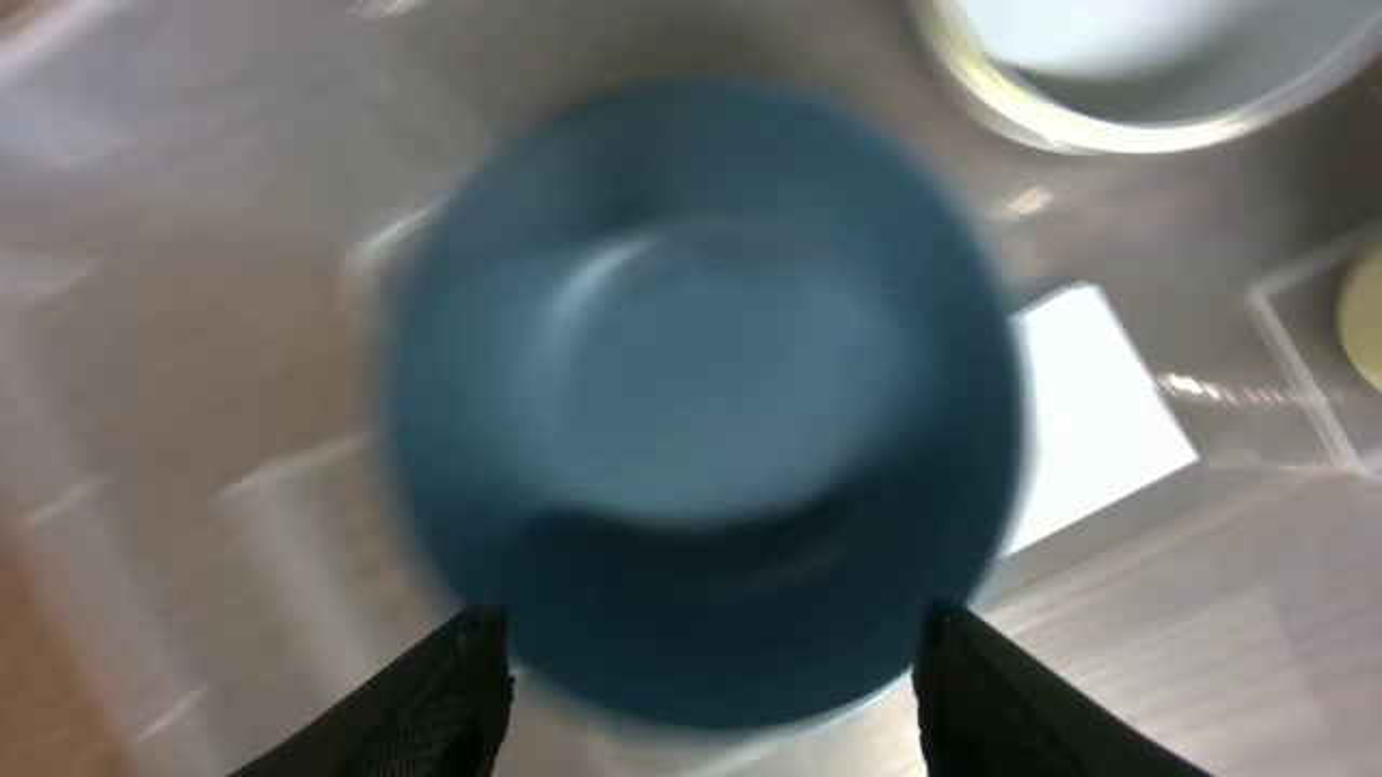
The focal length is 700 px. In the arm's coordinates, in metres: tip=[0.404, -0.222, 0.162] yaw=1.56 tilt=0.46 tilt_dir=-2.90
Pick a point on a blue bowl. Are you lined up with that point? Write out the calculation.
Blue bowl: at (702, 424)
Where the gripper would land: (744, 491)
Gap right in the picture: about -0.013 m
Gap up in the picture: about 0.022 m
Picture right, in the arm's axes = (cos(yaw), sin(yaw)) = (cos(1.56), sin(1.56)) = (0.011, 1.000)
Picture up, in the arm's axes = (-sin(yaw), cos(yaw)) = (-1.000, 0.011)
Move = gap right * picture right + gap up * picture up = -0.013 * (0.011, 1.000) + 0.022 * (-1.000, 0.011) = (-0.022, -0.013) m
Target = tip + move = (0.404, -0.222) + (-0.022, -0.013) = (0.382, -0.235) m
Length of the move = sqrt((-0.022)^2 + (-0.013)^2) = 0.026 m
Lined up (within 0.02 m)? 0.026 >= 0.02, so no
